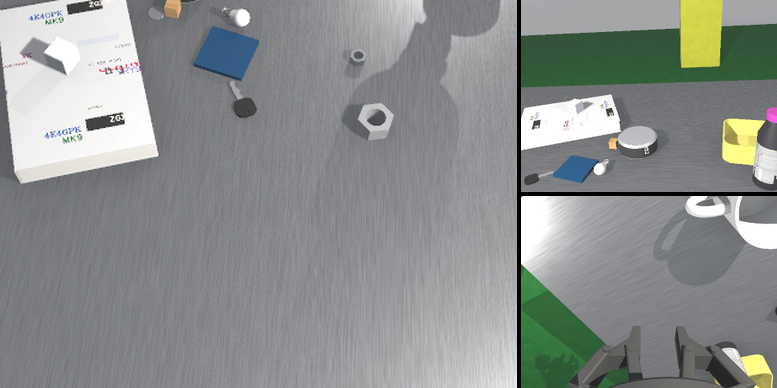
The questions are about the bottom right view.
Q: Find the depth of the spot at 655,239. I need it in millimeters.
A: About 291 mm
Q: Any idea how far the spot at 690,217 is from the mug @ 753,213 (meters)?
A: About 0.077 m
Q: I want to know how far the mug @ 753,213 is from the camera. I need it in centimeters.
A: About 26.8 cm
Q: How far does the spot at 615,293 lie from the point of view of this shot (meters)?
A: About 0.347 m
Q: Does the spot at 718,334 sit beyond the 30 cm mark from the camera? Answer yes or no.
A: Yes
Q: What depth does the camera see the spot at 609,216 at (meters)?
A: About 0.270 m
